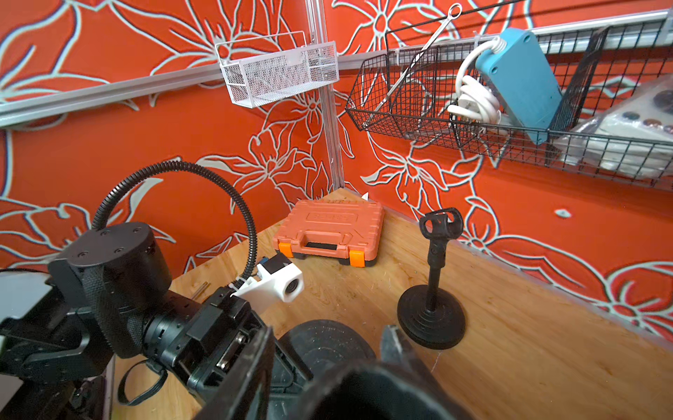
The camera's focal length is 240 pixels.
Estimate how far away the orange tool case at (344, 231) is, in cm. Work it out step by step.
Real size ≈ 26.6 cm
Opposite edges: (282, 223), (380, 236)
Apparent size = √((380 - 282)² + (236 - 223)²) = 99 px
Depth = focal length × real size / apparent size = 240 × 26.6 / 99 = 64.5 cm
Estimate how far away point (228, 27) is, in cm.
57.0
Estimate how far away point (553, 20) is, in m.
0.329
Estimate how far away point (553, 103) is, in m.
0.299
